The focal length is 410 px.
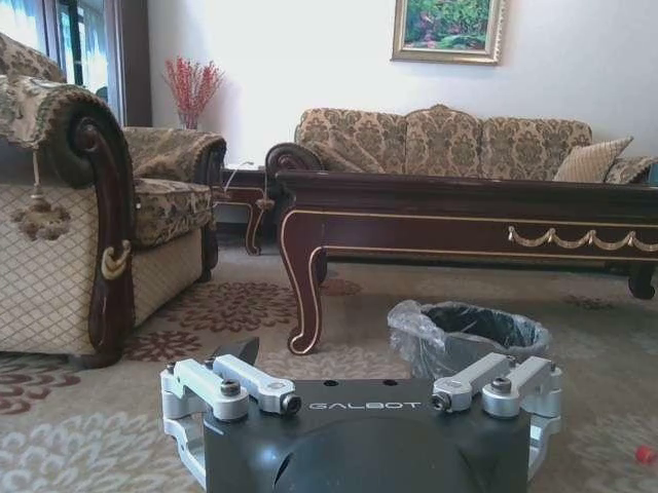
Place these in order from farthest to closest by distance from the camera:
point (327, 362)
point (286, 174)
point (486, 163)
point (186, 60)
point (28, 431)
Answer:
point (186, 60) → point (486, 163) → point (327, 362) → point (286, 174) → point (28, 431)

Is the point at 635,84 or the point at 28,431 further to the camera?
the point at 635,84

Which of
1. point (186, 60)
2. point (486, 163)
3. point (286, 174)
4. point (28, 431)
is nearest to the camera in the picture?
point (28, 431)

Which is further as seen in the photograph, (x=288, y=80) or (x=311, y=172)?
(x=288, y=80)

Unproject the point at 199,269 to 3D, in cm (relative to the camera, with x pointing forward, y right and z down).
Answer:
(171.7, -55.2, 7.4)

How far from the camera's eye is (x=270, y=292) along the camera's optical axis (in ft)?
5.664

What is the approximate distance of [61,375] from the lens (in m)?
0.972

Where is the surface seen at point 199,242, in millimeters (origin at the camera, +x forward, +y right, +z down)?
(1696, -545, -39)

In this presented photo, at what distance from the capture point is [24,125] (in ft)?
2.426

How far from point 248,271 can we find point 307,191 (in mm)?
1085

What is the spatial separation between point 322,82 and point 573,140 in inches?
71.55

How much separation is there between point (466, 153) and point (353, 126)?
80.4 centimetres

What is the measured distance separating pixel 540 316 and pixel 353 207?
95.9cm

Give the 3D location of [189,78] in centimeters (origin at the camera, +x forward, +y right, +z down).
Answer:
(285.5, -99.6, -123.3)

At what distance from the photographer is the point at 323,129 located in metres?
2.773

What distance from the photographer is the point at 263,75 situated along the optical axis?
9.896 ft

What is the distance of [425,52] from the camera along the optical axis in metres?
2.969

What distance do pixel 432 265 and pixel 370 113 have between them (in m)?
1.200

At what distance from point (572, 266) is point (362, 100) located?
183.5 centimetres

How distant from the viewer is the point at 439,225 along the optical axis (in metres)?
1.075

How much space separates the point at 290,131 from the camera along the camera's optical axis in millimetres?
3095

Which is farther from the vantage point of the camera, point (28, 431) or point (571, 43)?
point (571, 43)

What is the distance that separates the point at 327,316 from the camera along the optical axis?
1459 mm
